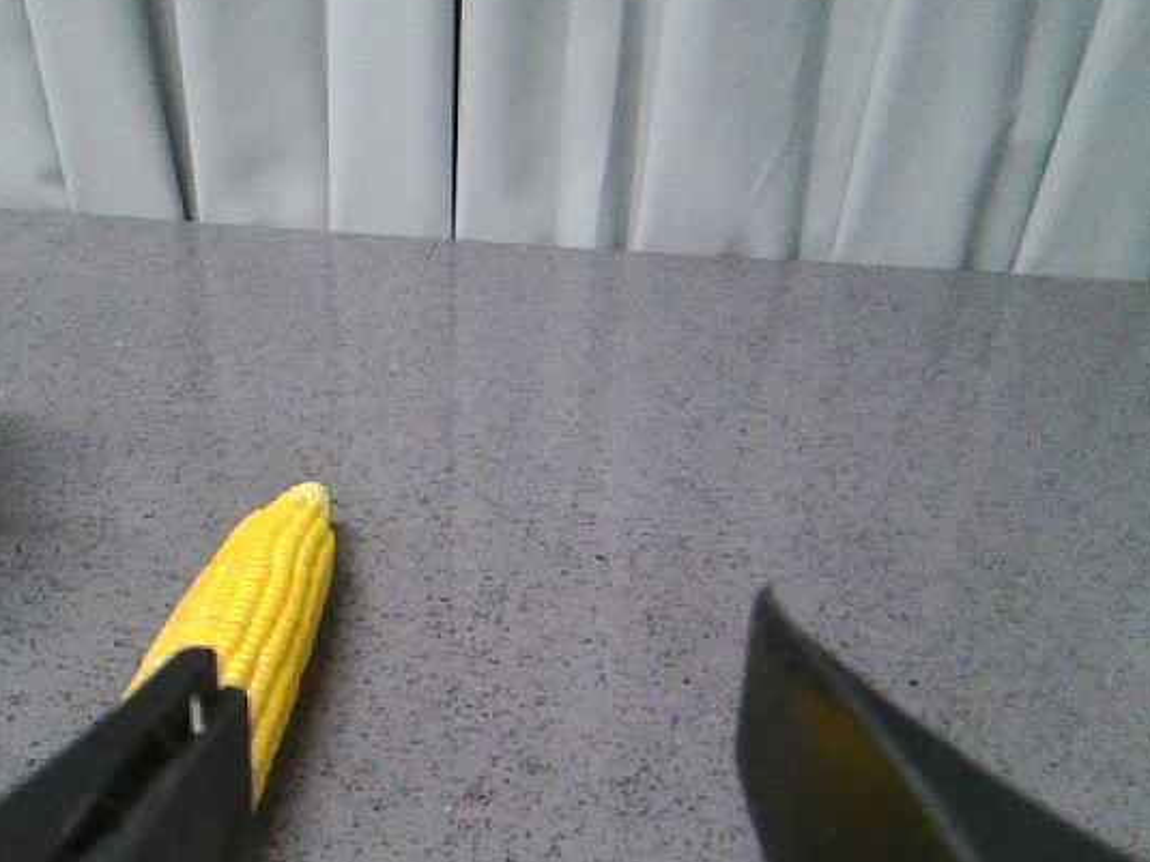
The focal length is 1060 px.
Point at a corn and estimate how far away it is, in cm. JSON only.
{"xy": [252, 609], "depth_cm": 34.9}
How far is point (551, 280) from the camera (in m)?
0.71
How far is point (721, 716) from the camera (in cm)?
37.4
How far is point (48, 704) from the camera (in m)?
0.37
